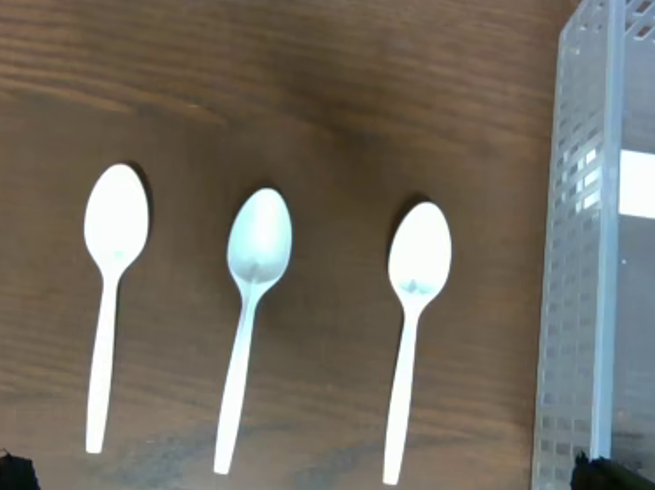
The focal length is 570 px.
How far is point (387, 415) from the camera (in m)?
0.339
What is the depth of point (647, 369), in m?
0.352
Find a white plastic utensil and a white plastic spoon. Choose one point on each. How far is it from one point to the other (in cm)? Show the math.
White plastic utensil: at (262, 225), depth ≈ 33.9 cm
White plastic spoon: at (422, 243), depth ≈ 34.6 cm
Gap across the image ≈ 9.7 cm
Depth gap = 34.6 − 33.9 = 0.7 cm
Straight-line distance = √(gap across the image² + depth gap²) = √(9.7² + 0.7²) = 9.7 cm
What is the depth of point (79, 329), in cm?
33.7
